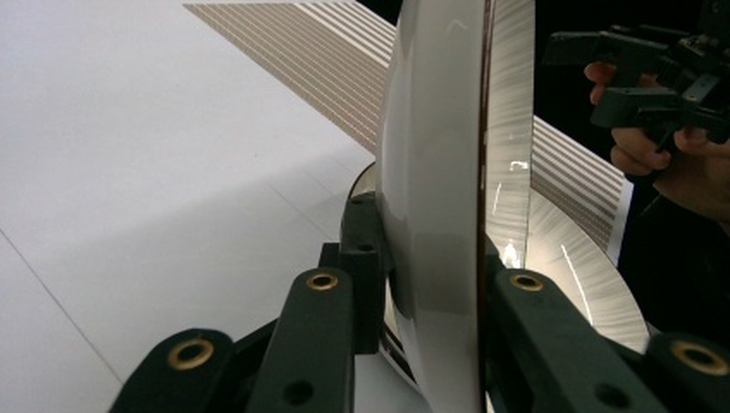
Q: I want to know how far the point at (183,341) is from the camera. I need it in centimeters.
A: Approximately 6.1 cm.
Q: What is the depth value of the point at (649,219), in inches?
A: I'd estimate 14.7 in.
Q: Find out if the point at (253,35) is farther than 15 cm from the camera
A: yes
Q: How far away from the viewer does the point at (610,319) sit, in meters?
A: It's roughly 0.215 m from the lens.
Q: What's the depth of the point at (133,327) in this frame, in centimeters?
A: Somewhere near 15.3 cm.
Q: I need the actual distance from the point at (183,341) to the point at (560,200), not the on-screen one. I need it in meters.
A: ~0.363 m
